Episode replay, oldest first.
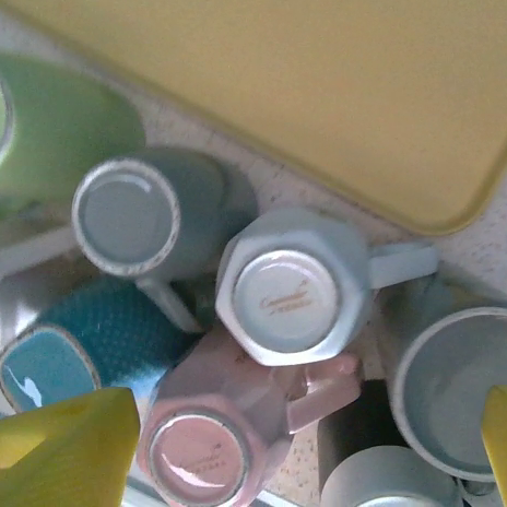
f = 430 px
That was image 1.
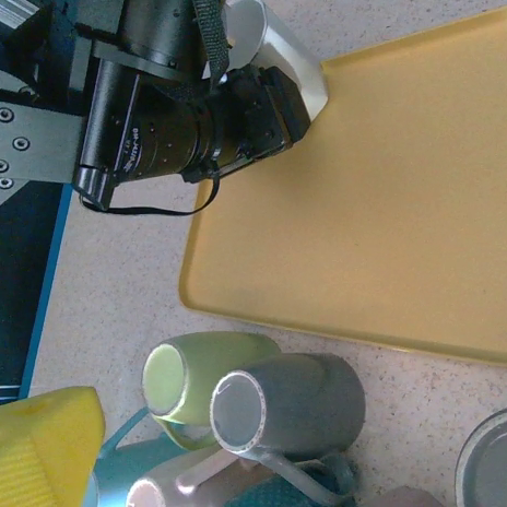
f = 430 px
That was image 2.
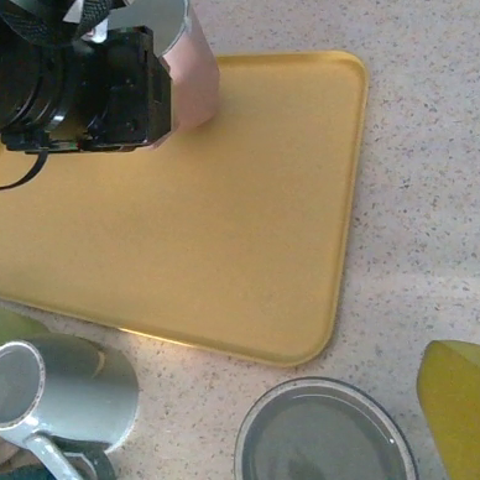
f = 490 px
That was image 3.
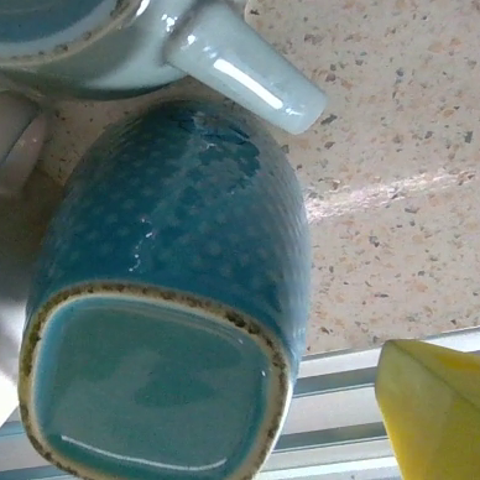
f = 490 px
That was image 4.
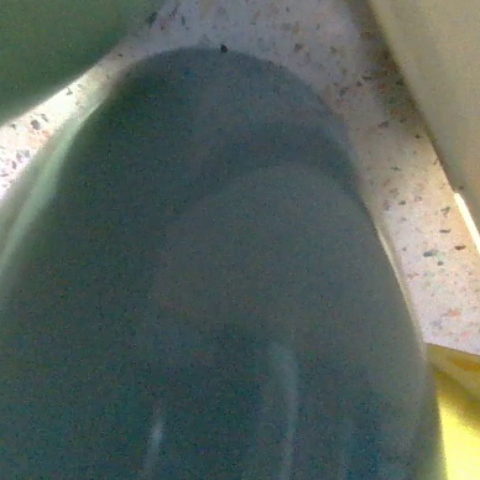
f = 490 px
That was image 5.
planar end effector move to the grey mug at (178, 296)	Right: 0.000 meters; up: 0.027 meters
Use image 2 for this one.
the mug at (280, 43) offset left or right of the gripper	Left: 0.022 meters
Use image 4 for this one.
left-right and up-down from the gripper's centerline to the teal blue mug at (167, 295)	Left: 0.002 meters; up: 0.020 meters
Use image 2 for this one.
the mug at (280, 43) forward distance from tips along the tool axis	0.319 meters
